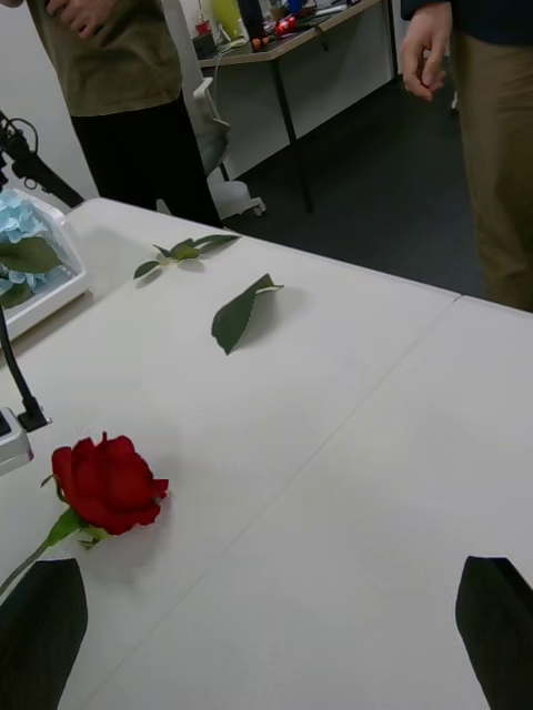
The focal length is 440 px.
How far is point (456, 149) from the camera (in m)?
2.224
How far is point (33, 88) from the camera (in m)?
1.867
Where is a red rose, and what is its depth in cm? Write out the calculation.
Position in the image: (107, 484)
Edge pixels: (74, 446), (148, 525)
Span in the image = sqrt((148 - 74)^2 + (525 - 446)^2) = 108 px
Physical span: about 8.3 cm
Distance from the camera = focal length * physical span / span in the image = 440 * 8.3 / 108 = 33.8 cm
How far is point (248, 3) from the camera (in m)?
1.761
